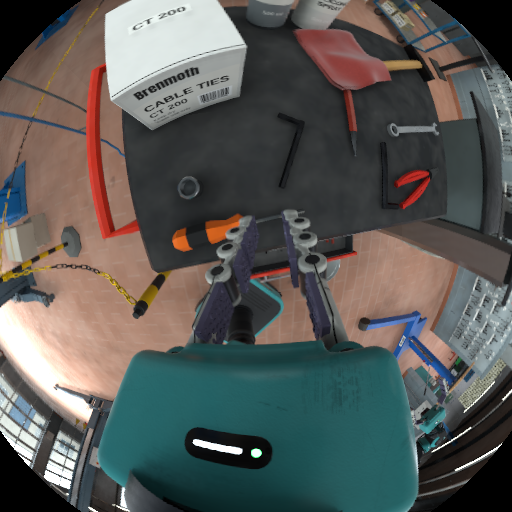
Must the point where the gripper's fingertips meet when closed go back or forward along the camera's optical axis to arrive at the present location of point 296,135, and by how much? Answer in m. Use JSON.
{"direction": "forward", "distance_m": 0.065}

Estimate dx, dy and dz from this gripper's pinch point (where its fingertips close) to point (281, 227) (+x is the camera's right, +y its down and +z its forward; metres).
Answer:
(0.025, -0.023, 0.114)

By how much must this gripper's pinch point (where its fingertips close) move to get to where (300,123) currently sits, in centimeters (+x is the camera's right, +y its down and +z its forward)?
(5.0, -16.5, 5.9)

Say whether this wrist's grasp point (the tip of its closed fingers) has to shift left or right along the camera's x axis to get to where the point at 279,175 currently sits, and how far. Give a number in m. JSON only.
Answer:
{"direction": "right", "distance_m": 0.021}

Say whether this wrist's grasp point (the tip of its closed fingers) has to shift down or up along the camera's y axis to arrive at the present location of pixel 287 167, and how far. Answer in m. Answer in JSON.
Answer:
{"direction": "up", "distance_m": 0.100}

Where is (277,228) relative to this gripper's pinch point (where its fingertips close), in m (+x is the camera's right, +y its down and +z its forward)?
(0.020, -0.022, 0.113)

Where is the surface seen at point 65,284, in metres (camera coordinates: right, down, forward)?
(-1.966, 0.294, 1.190)

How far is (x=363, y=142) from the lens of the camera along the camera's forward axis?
0.231 meters

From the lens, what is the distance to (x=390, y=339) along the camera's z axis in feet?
6.857

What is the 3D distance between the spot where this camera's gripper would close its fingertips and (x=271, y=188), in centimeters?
12.0

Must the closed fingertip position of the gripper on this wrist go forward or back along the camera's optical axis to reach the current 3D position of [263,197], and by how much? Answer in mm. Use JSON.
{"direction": "forward", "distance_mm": 96}

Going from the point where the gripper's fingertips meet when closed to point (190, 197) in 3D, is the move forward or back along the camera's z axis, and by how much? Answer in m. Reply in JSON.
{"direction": "forward", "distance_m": 0.048}

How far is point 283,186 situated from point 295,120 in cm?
9.9

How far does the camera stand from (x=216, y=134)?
207mm

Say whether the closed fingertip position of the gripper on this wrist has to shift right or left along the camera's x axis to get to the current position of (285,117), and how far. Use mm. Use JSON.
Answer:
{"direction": "right", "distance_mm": 29}

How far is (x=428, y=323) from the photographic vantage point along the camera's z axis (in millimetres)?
2270

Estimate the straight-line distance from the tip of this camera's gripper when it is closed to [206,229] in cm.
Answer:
10.5

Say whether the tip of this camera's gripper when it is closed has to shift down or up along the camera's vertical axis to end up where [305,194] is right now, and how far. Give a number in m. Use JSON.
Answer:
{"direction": "up", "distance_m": 0.070}
